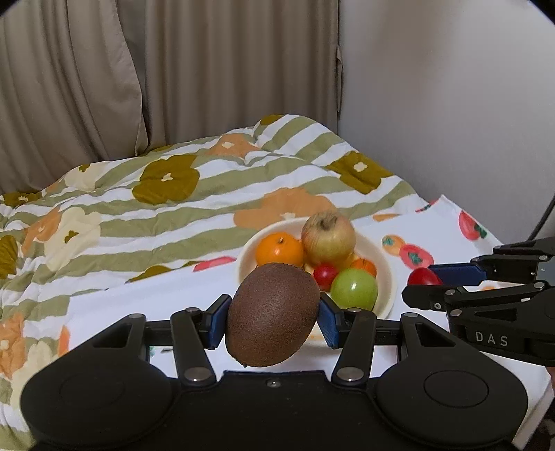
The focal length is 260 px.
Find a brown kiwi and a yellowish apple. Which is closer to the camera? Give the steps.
Brown kiwi: pixel (272, 317), depth ≈ 11.9 cm
Yellowish apple: pixel (327, 237), depth ≈ 30.6 cm
Comparison: 11.9 < 30.6
Closer: brown kiwi
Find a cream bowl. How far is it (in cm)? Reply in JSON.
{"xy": [383, 267], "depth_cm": 31.2}
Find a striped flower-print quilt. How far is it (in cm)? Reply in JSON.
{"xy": [173, 195], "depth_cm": 79.7}
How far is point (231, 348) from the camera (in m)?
0.123
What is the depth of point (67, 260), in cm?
60.0
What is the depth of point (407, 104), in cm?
85.8
